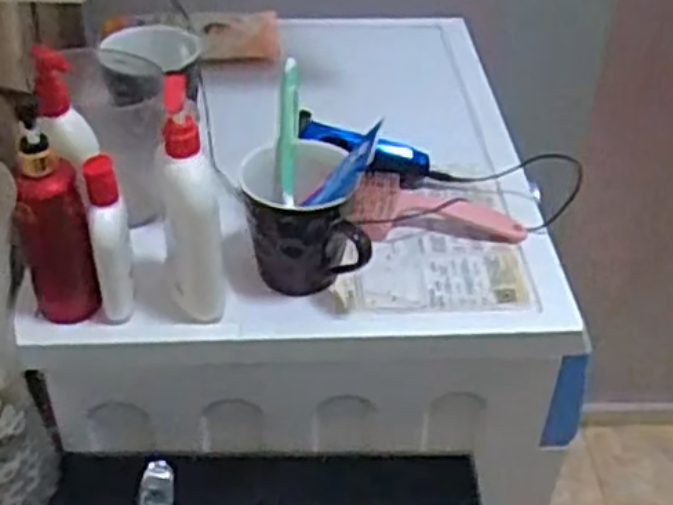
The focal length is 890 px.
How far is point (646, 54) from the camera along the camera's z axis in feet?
4.469

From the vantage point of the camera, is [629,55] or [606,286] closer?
[629,55]

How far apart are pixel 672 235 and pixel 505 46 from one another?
508 mm

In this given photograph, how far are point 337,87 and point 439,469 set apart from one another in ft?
1.640

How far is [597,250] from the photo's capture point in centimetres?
155.2

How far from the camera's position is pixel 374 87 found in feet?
3.583

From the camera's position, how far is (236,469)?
29.53 inches

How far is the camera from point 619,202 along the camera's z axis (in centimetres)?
152.4

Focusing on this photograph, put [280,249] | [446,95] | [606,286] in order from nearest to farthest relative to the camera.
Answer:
[280,249], [446,95], [606,286]

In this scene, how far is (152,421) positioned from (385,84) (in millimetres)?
551

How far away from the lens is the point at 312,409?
2.524 ft

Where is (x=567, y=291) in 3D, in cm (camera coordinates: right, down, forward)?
(19.8, 3.4, 76.5)

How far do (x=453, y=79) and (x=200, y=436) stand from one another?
1.951 ft

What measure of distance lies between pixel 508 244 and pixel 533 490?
238 millimetres

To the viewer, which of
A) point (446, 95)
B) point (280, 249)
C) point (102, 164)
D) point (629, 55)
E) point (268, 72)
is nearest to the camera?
point (102, 164)

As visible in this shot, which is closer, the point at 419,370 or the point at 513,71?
the point at 419,370

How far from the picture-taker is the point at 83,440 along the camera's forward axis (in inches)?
29.63

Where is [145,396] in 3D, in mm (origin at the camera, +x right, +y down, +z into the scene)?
(-159, 120, 738)

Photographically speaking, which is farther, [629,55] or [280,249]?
[629,55]

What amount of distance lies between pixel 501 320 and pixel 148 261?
0.311m

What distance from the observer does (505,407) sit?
788 mm

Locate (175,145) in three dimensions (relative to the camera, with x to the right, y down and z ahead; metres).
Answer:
(-0.115, -0.077, 0.638)

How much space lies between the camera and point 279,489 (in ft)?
2.442
